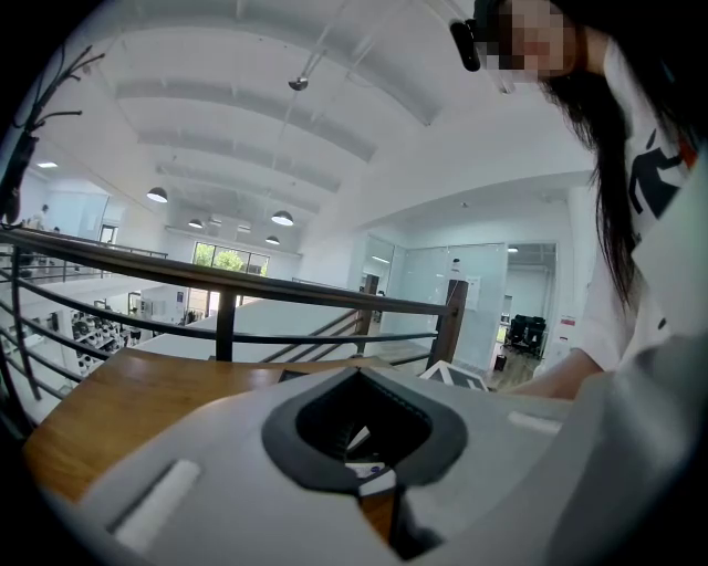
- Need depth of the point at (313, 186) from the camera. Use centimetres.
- roughly 388.3 centimetres
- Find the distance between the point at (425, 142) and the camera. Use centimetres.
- roughly 178.0 centimetres
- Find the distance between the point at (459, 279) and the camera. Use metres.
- roughly 3.079 metres
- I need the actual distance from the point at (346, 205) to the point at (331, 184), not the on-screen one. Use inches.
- roughly 39.1 inches
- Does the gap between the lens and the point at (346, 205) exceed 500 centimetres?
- nope
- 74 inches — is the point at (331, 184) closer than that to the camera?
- nope
